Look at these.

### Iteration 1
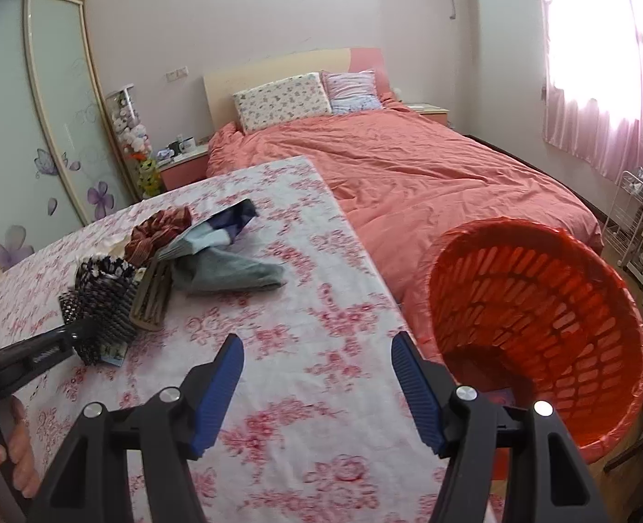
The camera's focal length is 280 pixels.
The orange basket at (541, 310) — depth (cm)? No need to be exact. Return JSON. {"estimate_cm": 30}

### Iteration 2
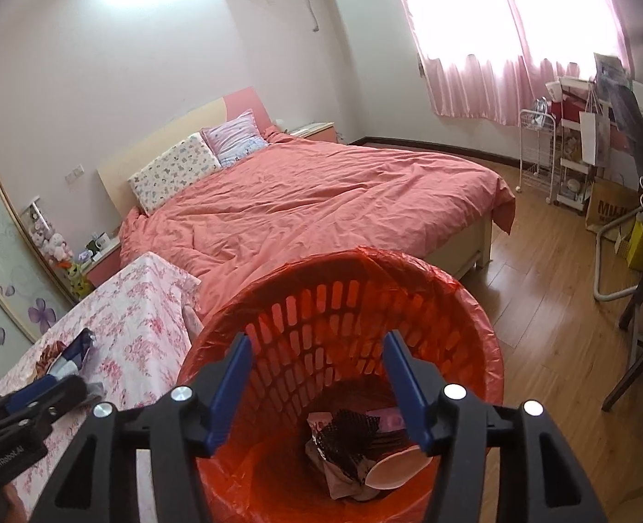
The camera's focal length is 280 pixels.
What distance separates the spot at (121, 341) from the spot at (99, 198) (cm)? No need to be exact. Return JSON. {"estimate_cm": 220}
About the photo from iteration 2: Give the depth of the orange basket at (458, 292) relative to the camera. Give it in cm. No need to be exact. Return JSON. {"estimate_cm": 21}
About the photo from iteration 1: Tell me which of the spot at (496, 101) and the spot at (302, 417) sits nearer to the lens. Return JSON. {"estimate": "spot at (302, 417)"}

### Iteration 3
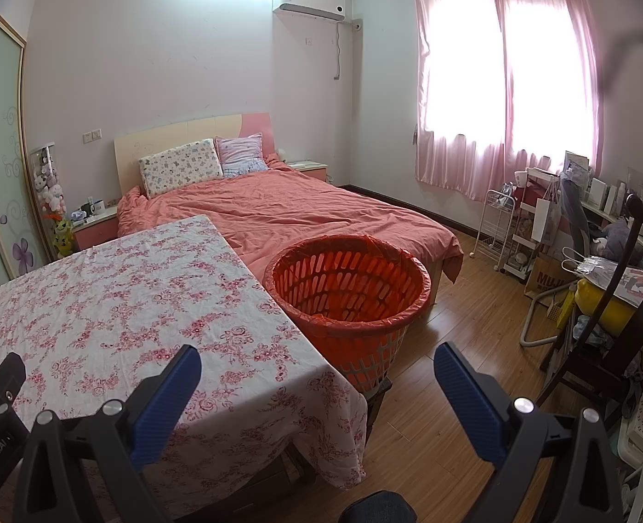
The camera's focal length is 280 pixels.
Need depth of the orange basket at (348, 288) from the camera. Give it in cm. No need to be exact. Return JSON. {"estimate_cm": 62}
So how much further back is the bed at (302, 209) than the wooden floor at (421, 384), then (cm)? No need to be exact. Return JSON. {"estimate_cm": 45}
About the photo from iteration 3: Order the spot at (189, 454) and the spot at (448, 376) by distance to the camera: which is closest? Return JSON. {"estimate": "spot at (448, 376)"}
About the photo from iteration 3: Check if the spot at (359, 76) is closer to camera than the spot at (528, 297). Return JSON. {"estimate": false}
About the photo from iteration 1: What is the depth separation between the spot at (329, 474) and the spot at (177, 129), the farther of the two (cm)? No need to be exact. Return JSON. {"estimate_cm": 179}
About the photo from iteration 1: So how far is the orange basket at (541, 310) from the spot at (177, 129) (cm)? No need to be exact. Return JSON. {"estimate_cm": 246}
